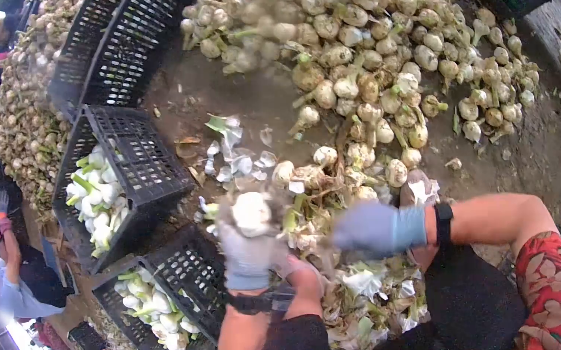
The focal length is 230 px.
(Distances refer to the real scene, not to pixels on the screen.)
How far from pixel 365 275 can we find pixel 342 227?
264mm

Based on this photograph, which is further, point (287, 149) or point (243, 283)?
point (287, 149)

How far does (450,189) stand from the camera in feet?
1.53

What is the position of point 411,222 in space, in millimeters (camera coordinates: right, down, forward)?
(181, 66, 274)

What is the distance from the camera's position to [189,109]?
563 millimetres

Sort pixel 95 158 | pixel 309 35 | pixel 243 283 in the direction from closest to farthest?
pixel 243 283 → pixel 309 35 → pixel 95 158

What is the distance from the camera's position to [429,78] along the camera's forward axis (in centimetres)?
42.9

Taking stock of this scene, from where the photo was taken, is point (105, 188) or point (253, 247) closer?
point (253, 247)

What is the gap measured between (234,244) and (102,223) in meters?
0.40

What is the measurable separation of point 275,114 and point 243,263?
1.122 feet

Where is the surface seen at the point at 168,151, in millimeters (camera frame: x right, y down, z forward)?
(-312, -64, 584)

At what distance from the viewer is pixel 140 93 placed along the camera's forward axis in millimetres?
569

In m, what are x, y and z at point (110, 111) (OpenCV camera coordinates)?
(-0.421, -0.158, 0.435)

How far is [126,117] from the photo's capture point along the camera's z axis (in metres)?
0.49

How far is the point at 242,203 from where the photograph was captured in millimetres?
316

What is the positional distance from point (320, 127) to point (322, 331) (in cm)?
43.7

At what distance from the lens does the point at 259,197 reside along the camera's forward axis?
0.33 m

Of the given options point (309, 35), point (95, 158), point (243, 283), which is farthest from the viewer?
point (95, 158)

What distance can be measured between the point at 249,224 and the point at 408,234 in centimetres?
22.0

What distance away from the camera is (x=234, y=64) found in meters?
0.49

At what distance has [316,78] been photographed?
0.44 metres

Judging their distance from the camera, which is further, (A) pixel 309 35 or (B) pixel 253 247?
(A) pixel 309 35

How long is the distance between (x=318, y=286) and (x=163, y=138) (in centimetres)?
56.6
